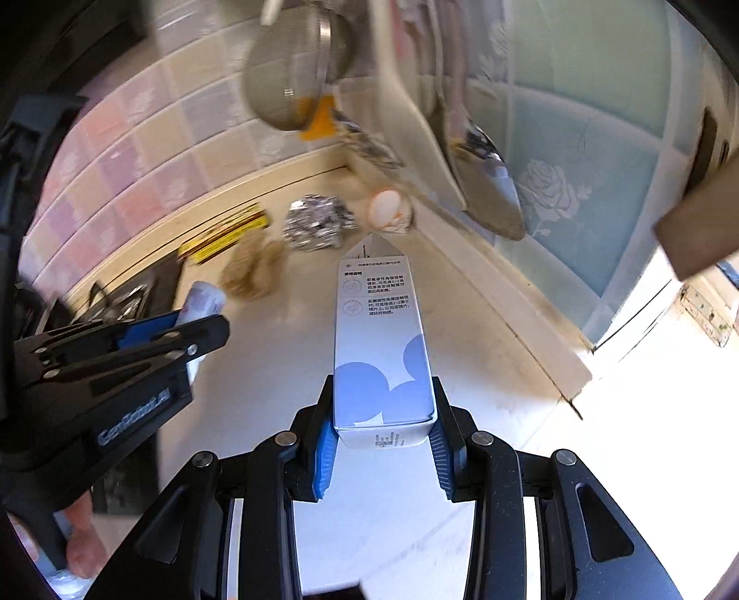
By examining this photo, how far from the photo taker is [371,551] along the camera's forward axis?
0.421ft

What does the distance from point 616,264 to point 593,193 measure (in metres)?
0.041

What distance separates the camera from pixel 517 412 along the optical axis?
0.174m

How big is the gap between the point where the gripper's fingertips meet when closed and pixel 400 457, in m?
0.067

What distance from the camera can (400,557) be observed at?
0.124m

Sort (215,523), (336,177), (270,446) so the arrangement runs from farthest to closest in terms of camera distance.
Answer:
(336,177) → (270,446) → (215,523)

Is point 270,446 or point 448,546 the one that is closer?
point 270,446

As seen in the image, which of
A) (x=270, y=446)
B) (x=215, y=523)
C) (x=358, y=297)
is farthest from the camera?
(x=358, y=297)

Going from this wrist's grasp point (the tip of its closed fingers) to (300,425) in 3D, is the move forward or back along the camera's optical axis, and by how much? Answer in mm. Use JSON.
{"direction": "back", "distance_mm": 50}

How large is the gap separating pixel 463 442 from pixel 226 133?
1.882ft

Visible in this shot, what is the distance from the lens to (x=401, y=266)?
0.120 meters

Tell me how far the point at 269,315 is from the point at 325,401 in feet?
0.639

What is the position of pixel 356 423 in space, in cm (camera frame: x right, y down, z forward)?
(-0.7, 3.1, 8.0)

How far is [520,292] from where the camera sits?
0.195 meters

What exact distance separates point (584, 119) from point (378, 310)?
0.147 metres

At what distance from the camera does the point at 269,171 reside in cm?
46.0

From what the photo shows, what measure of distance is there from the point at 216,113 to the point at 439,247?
46.4 cm

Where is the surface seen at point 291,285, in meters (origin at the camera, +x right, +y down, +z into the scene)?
(-0.092, -0.032, 0.282)

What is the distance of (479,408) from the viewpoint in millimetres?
181

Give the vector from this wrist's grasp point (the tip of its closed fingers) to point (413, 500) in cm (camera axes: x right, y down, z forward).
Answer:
(1.9, 7.5, 1.9)

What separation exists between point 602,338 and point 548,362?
0.164ft

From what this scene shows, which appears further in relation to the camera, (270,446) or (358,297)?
(358,297)

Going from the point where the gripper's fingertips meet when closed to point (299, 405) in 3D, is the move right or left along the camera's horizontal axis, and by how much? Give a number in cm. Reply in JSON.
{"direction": "left", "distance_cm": 6.1}

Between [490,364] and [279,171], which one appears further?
[279,171]

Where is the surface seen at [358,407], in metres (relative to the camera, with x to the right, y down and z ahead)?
(-0.007, 0.027, 0.083)

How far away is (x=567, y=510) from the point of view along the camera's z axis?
43 millimetres

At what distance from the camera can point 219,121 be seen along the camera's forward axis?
36.3 cm
